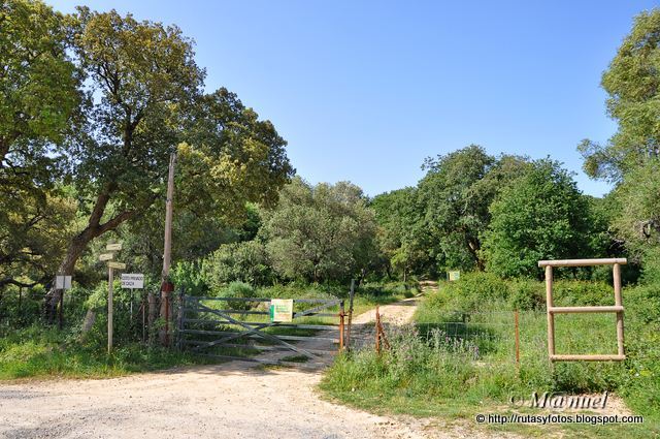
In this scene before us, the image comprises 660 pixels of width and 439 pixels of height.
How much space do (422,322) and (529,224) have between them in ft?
43.0

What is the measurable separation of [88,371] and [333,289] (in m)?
24.0

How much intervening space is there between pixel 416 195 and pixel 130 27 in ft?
96.2

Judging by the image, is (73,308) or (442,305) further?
(442,305)

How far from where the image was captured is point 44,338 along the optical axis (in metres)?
13.3

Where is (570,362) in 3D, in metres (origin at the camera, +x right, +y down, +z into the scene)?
(4.32, 2.55, 8.54)

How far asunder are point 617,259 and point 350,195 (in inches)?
1285

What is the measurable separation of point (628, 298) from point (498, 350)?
11.7 metres

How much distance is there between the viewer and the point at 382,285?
162ft

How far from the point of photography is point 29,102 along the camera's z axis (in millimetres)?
13516

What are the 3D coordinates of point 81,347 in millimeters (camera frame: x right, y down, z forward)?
(-6495, 3349, 12469)

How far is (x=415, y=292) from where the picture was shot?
153 ft

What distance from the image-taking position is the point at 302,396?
9305 millimetres

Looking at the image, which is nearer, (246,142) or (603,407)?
(603,407)

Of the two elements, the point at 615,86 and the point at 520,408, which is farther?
the point at 615,86

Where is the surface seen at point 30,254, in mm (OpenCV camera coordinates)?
(-14480, 1695, 23016)

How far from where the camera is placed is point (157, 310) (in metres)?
13.6

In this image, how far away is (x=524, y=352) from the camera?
9281 millimetres

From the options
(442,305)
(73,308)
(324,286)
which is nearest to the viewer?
(73,308)

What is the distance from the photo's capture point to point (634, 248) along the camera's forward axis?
2647cm

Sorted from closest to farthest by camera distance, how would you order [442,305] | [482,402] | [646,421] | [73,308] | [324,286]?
[646,421]
[482,402]
[73,308]
[442,305]
[324,286]

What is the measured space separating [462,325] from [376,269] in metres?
43.8

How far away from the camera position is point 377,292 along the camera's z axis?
4184 centimetres
